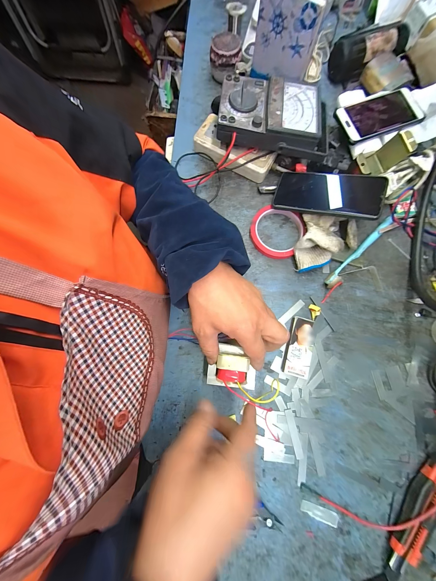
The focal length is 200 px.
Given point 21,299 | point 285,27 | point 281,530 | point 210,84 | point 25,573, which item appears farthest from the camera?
point 210,84

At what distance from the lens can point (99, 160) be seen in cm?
22.7

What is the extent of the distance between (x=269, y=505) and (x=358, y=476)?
133 mm

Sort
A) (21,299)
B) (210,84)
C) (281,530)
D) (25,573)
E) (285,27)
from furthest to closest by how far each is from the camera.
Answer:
1. (210,84)
2. (285,27)
3. (281,530)
4. (25,573)
5. (21,299)

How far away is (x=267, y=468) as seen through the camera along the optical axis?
294mm

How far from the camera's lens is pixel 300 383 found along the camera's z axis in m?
0.316

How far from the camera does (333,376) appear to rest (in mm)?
320

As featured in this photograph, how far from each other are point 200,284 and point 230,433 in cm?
15.6

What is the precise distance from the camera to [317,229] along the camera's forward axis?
1.071ft

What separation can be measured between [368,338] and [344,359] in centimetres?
5.5

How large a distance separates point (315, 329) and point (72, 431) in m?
0.322

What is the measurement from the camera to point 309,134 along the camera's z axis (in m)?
0.320

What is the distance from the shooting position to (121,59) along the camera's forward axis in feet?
4.783

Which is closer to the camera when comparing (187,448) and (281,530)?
(187,448)

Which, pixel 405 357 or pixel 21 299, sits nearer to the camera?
pixel 21 299

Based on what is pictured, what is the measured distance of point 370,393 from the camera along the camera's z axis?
0.313 meters

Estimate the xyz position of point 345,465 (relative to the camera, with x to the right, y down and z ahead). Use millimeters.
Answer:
(184, 253, 294)

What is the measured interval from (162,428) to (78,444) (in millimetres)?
190

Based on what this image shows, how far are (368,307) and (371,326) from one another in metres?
0.032

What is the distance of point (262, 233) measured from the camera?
0.370 meters

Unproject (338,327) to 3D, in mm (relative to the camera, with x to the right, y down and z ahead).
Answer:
(198, 61, 334)

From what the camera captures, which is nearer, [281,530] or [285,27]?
[281,530]

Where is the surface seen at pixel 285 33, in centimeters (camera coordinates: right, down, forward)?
(10.5, -40.0, 31.7)
